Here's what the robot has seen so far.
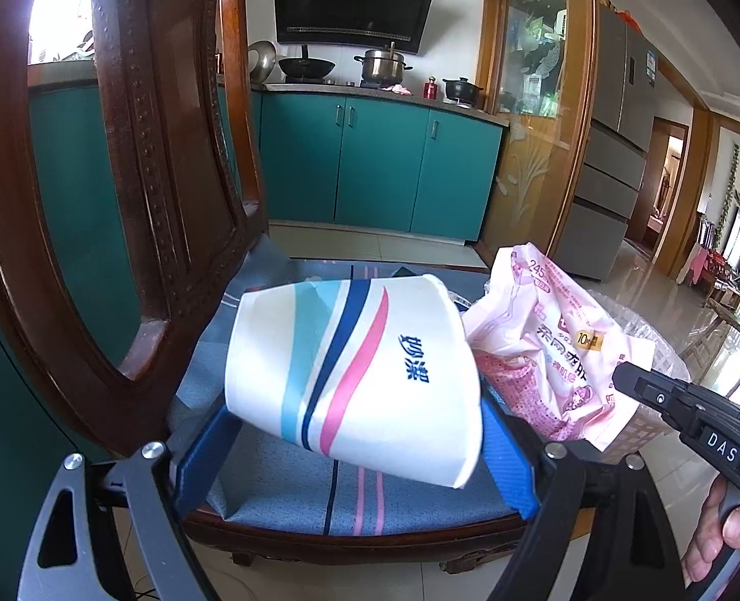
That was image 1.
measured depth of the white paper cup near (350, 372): 3.7 inches
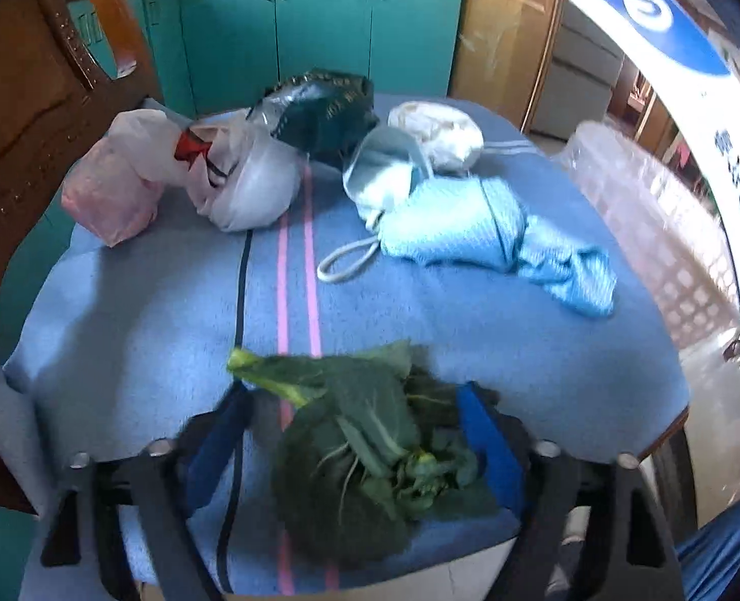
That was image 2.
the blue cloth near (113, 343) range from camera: 4.7 inches
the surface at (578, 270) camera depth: 5.2 inches
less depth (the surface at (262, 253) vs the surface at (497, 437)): the surface at (497, 437)
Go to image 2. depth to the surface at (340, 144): 5.4 inches
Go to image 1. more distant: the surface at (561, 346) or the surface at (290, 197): the surface at (290, 197)
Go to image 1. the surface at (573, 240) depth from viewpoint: 62.2 inches
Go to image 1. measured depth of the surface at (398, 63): 54.1 inches
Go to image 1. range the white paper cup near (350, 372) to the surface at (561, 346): 4.9 inches
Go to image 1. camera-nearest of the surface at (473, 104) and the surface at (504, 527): the surface at (504, 527)
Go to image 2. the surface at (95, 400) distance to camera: 3.9 inches
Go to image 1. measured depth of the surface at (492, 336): 6.2 inches
